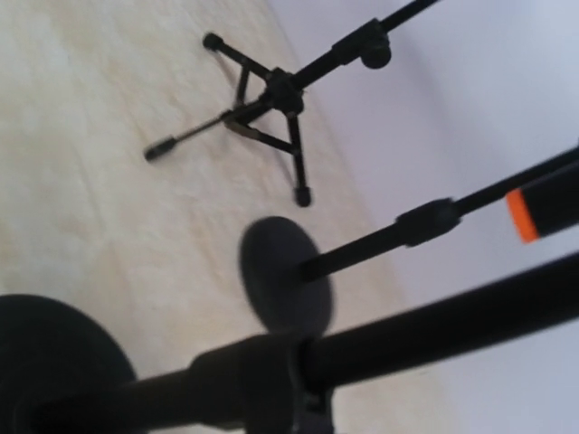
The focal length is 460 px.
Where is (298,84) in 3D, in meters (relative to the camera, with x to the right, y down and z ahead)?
(0.011, -0.103, 0.352)

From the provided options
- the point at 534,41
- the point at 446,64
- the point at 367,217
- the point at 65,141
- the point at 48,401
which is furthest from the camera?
the point at 367,217

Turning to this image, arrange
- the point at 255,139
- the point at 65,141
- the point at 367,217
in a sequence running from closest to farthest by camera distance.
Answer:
the point at 65,141 < the point at 255,139 < the point at 367,217

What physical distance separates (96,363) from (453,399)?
20.38 inches

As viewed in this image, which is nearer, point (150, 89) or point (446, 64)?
point (150, 89)

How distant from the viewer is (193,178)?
1.106ft

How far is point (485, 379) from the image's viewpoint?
549mm

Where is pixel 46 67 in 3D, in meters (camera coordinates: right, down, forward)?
(-0.149, -0.094, 0.262)

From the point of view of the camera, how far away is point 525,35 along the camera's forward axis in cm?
47.7

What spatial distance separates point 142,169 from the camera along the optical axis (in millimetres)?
298

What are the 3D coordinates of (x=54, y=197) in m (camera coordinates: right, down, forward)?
(-0.124, -0.011, 0.233)

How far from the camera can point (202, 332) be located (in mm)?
283

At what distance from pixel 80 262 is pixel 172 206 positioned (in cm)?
8.8

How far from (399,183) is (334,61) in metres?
0.272

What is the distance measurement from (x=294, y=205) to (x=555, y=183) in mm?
253

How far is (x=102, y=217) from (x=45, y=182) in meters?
0.039

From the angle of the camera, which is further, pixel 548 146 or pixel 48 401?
pixel 548 146

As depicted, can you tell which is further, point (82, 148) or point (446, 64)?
point (446, 64)

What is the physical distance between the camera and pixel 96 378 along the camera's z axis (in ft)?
0.641

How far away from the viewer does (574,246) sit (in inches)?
19.02

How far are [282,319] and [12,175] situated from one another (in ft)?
0.686

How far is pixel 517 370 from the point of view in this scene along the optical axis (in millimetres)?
529

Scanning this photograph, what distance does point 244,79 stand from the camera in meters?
0.395
